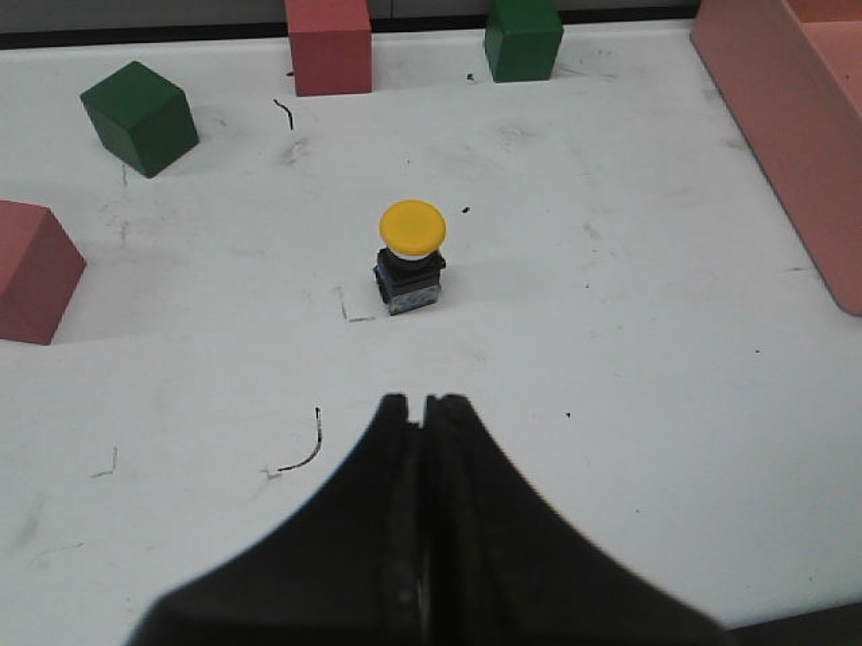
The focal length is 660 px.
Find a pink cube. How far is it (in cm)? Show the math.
Location: (41, 261)
Edges: (43, 206), (43, 343)
Span in the image = 343 − 206 = 137 px
True span ≈ 8.1 cm
Depth = focal length × true span ÷ span in the image = 660 × 8.1 ÷ 137 = 39.0 cm
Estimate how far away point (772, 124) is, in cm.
49.8
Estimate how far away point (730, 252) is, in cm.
47.6
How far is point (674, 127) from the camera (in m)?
0.536
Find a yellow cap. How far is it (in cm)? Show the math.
Location: (411, 222)
Edges: (380, 228), (445, 228)
Span in the image = 445 − 380 = 65 px
True span ≈ 3.7 cm
Depth = focal length × true span ÷ span in the image = 660 × 3.7 ÷ 65 = 37.6 cm
